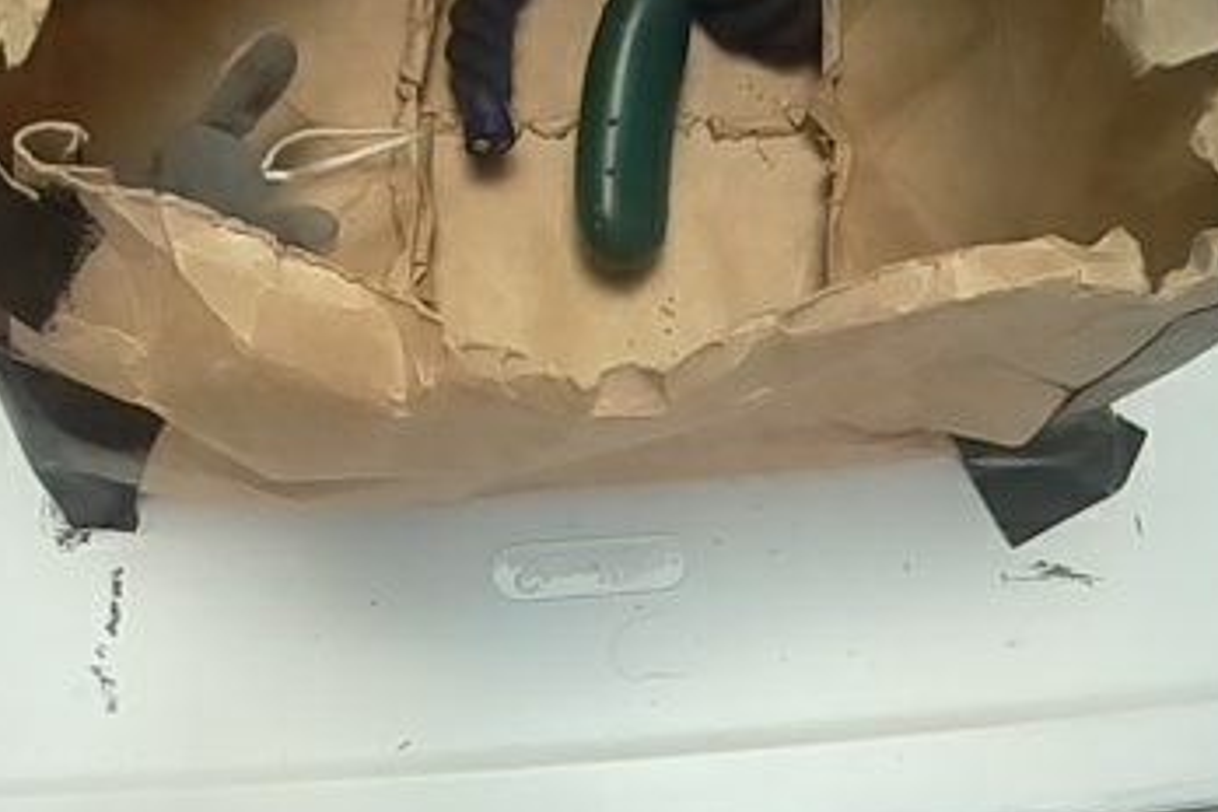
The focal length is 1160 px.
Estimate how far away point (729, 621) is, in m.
0.29
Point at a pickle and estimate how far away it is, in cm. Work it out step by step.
Pixel: (631, 117)
Endpoints: (578, 120), (672, 131)
Size in pixels = sqrt((672 - 578)**2 + (131 - 120)**2) = 95 px
Real size ~ 2.3 cm
Distance = focal length * real size / size in pixels = 1160 * 2.3 / 95 = 28.1 cm
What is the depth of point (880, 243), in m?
0.29
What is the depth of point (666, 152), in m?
0.28
